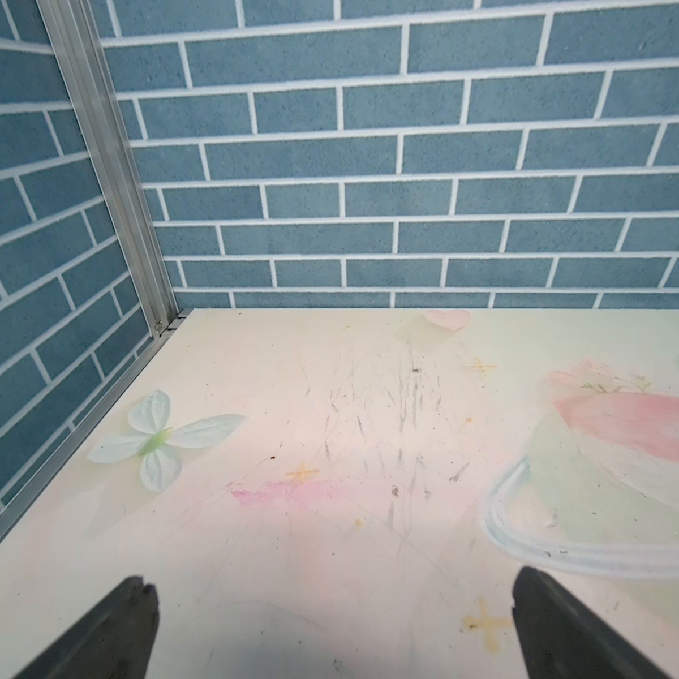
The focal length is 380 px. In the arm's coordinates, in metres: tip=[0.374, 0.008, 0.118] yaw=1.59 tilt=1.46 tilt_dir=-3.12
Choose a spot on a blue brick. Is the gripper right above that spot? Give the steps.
Blue brick: pixel (332, 52)
Going straight down, the gripper lands: below the image
Gap right in the image ≈ 0.003 m
Gap up in the image ≈ 0.392 m
Image right, in the arm's axes = (cos(yaw), sin(yaw)) = (cos(1.59), sin(1.59)) = (-0.019, 1.000)
Image up, in the arm's axes = (-sin(yaw), cos(yaw)) = (-1.000, -0.019)
Move = gap right · image right + gap up · image up = 0.003 · (-0.019, 1.000) + 0.392 · (-1.000, -0.019) = (-0.392, -0.004) m
Target = tip + move = (0.374, 0.008) + (-0.392, -0.004) = (-0.018, 0.004) m
Distance to move = √((-0.392)² + (-0.004)²) = 0.392 m
Lined up (within 0.02 m)? 0.392 ≥ 0.02, so no
